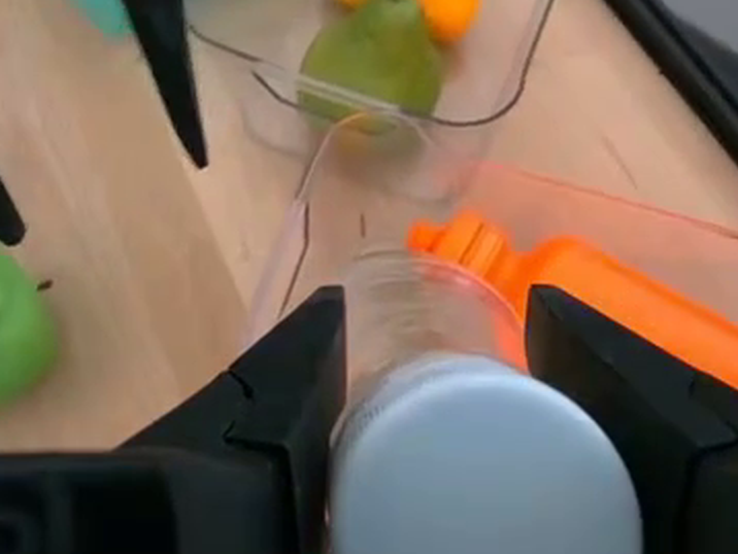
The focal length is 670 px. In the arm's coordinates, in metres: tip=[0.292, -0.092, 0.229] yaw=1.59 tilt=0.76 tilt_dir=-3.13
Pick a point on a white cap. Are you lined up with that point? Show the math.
White cap: at (483, 482)
Spot straight below the gripper: (387, 419)
Error right in the picture ~ 0.001 m
Error up in the picture ~ -0.026 m
Picture right, in the arm's axes = (cos(yaw), sin(yaw)) = (cos(1.59), sin(1.59)) = (-0.019, 1.000)
Picture up, in the arm's axes = (-sin(yaw), cos(yaw)) = (-1.000, -0.019)
Move = error right * picture right + error up * picture up = 0.001 * (-0.019, 1.000) + (-0.026) * (-1.000, -0.019) = (0.026, 0.001) m
New position = tip + move = (0.292, -0.092) + (0.026, 0.001) = (0.318, -0.091) m
Length of the move = sqrt(0.026**2 + 0.001**2) = 0.026 m
Lined up (within 0.02 m)? 0.026 >= 0.02, so no
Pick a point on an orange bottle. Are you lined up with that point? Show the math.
Orange bottle: at (565, 262)
Spot straight below the gripper: (387, 419)
Error right in the picture ~ 0.076 m
Error up in the picture ~ 0.061 m
Picture right, in the arm's axes = (cos(yaw), sin(yaw)) = (cos(1.59), sin(1.59)) = (-0.019, 1.000)
Picture up, in the arm's axes = (-sin(yaw), cos(yaw)) = (-1.000, -0.019)
Move = error right * picture right + error up * picture up = 0.076 * (-0.019, 1.000) + 0.061 * (-1.000, -0.019) = (-0.062, 0.075) m
New position = tip + move = (0.292, -0.092) + (-0.062, 0.075) = (0.230, -0.017) m
Length of the move = sqrt((-0.062)**2 + 0.075**2) = 0.097 m
Lined up (within 0.02 m)? 0.097 >= 0.02, so no
